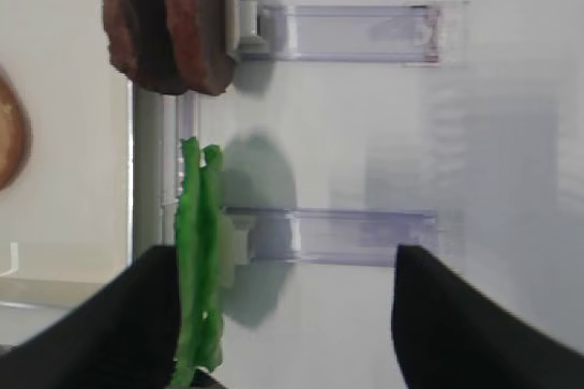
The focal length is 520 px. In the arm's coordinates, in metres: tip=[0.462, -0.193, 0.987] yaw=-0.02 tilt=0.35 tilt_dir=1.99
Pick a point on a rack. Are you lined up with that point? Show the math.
Rack: pixel (332, 235)
Spot straight below the gripper: (333, 191)
Offset right in the image ≈ 0.000 m
Offset up in the image ≈ -0.028 m
Image right, in the arm's axes = (cos(yaw), sin(yaw)) = (cos(-0.02), sin(-0.02)) = (1.000, -0.020)
Image up, in the arm's axes = (-sin(yaw), cos(yaw)) = (0.020, 1.000)
Move = offset right × image right + offset up × image up = 0.000 × (1.000, -0.020) + (-0.028) × (0.020, 1.000) = (-0.001, -0.028) m
Goal = tip + move = (0.462, -0.193) + (-0.001, -0.028) = (0.461, -0.221) m
Distance to move = √((-0.001)² + (-0.028)²) = 0.028 m
Lined up (within 0.02 m)? 0.028 ≥ 0.02, so no
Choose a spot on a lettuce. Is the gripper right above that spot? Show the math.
Lettuce: pixel (198, 252)
Spot straight below the gripper: (333, 191)
Offset right in the image ≈ -0.056 m
Offset up in the image ≈ -0.019 m
Image right, in the arm's axes = (cos(yaw), sin(yaw)) = (cos(-0.02), sin(-0.02)) = (1.000, -0.020)
Image up, in the arm's axes = (-sin(yaw), cos(yaw)) = (0.020, 1.000)
Move = offset right × image right + offset up × image up = -0.056 × (1.000, -0.020) + (-0.019) × (0.020, 1.000) = (-0.056, -0.018) m
Goal = tip + move = (0.462, -0.193) + (-0.056, -0.018) = (0.406, -0.211) m
Distance to move = √((-0.056)² + (-0.018)²) = 0.059 m
Lined up (within 0.02 m)? 0.059 ≥ 0.02, so no
